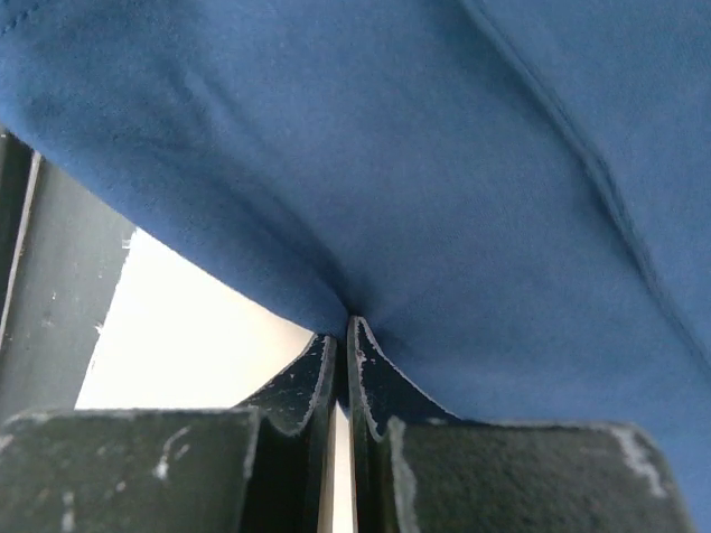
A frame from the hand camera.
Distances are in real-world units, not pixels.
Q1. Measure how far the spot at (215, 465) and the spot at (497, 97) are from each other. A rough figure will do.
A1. Roughly 5 inches.

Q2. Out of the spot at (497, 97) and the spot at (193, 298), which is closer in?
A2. That would be the spot at (497, 97).

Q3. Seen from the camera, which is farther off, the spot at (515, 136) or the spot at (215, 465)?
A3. The farther one is the spot at (515, 136).

